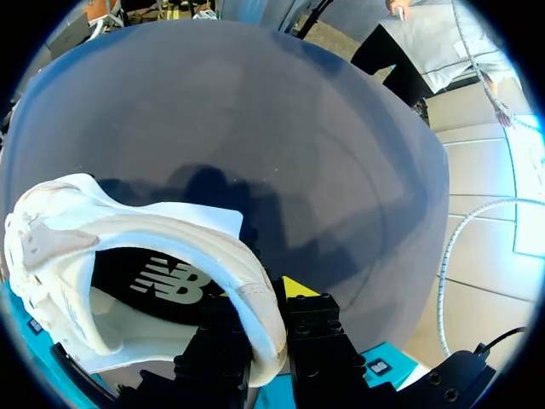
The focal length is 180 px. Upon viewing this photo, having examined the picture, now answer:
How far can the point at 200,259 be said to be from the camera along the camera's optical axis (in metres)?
0.076

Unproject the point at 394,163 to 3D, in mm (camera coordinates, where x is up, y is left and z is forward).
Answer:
(89, -243, 286)

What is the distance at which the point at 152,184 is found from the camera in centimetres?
17.9

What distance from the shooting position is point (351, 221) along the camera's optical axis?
0.255 meters

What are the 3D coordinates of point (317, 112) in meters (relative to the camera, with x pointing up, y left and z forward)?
(0.142, -0.069, 0.235)

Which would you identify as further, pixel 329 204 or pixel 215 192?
pixel 329 204

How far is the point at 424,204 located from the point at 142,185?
1.829 ft

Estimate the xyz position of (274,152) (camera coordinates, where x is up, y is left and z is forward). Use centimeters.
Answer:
(7.1, -0.5, 21.9)

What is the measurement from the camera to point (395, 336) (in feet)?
1.120

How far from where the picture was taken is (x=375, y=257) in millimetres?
277

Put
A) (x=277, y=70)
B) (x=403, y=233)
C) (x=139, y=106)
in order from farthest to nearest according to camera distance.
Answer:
(x=403, y=233)
(x=277, y=70)
(x=139, y=106)

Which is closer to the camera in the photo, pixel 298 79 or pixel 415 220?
pixel 298 79

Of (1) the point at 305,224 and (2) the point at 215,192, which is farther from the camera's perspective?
(1) the point at 305,224

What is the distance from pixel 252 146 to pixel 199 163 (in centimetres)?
6.7

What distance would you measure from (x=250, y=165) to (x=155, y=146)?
0.124m

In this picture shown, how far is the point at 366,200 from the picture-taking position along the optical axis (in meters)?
0.264

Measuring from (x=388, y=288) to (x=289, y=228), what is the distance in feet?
0.914

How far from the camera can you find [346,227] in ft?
0.830

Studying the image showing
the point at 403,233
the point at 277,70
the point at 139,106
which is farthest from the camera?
the point at 403,233

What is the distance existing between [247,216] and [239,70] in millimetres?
209

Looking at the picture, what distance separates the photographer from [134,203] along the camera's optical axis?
172 mm

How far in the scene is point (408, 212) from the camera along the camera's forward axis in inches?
11.95

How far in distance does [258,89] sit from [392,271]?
16.20 inches
